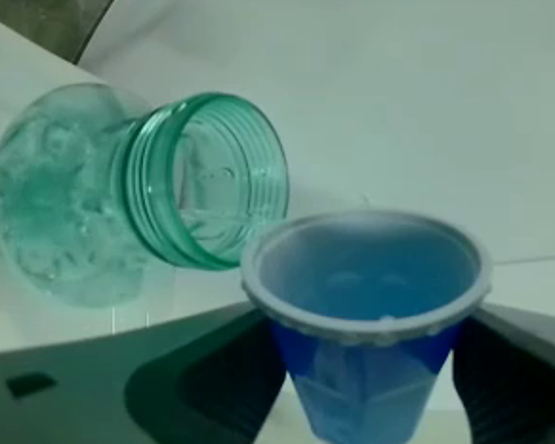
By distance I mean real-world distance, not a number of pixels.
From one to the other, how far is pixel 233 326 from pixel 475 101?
214 mm

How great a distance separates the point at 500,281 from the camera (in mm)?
147

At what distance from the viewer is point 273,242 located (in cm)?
10.8

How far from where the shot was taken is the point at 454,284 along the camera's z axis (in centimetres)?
8.2

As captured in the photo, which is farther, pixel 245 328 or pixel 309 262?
pixel 309 262

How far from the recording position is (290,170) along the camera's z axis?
252 millimetres

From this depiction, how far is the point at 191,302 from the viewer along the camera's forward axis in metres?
0.291

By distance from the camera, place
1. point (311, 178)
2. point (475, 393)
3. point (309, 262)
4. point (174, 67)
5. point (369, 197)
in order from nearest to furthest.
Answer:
point (475, 393), point (309, 262), point (369, 197), point (311, 178), point (174, 67)

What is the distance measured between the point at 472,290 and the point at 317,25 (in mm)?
312

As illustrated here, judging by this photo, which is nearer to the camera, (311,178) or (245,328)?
(245,328)

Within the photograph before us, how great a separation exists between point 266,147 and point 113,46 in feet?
2.509

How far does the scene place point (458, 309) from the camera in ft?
0.219

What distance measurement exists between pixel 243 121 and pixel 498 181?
0.166 meters

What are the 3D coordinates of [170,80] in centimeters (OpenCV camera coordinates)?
(-17.0, -20.2, 40.8)

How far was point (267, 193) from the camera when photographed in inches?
5.27

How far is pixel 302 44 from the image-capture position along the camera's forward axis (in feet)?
0.908

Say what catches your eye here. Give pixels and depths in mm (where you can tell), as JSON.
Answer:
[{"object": "cup", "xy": [361, 332], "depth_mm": 63}, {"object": "jar", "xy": [126, 191]}]

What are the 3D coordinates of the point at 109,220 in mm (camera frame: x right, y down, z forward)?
(-75, 1, 130)
